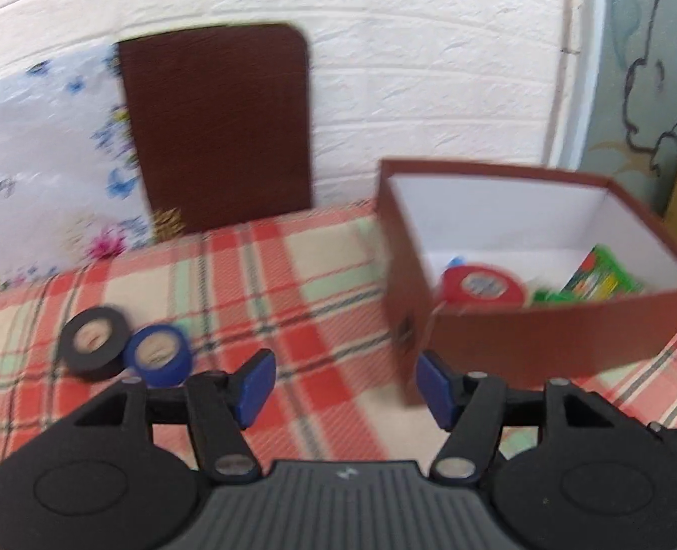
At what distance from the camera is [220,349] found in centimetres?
28.3

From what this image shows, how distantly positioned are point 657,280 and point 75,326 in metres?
0.54

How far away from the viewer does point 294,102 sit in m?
0.38

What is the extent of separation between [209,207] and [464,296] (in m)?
0.29

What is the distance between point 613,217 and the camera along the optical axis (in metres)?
0.33

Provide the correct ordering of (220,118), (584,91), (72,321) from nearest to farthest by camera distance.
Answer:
1. (72,321)
2. (220,118)
3. (584,91)

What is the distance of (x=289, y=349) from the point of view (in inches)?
11.19

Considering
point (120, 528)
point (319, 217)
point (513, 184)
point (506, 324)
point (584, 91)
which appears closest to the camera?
point (120, 528)

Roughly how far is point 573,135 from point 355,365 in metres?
0.61

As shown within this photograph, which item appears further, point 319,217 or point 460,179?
point 319,217

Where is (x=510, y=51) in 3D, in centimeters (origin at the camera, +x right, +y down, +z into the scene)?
(26.4, -34.4, 45.9)

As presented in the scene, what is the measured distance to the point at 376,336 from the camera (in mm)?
292

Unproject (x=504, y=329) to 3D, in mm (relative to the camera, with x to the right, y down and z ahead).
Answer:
(89, 30, 186)

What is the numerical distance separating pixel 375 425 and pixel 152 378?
0.528 ft

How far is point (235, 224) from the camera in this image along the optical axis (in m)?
0.43

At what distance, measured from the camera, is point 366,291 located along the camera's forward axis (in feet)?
1.08

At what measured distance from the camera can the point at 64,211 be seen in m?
0.33

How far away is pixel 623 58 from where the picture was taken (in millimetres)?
518

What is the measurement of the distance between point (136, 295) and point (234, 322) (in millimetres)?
109

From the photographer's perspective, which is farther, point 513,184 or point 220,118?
point 220,118

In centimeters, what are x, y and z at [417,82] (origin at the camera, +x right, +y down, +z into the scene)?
(10.4, -25.5, 44.2)

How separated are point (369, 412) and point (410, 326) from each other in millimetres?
68

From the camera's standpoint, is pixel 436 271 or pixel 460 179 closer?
pixel 460 179
